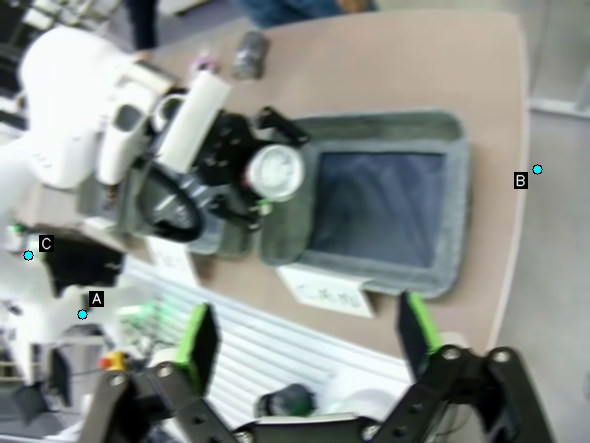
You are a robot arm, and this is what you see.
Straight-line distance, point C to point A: 1176 millimetres.
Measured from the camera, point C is 1494 millimetres away.
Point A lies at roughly 794 millimetres from the camera.
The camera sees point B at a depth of 1077 millimetres.
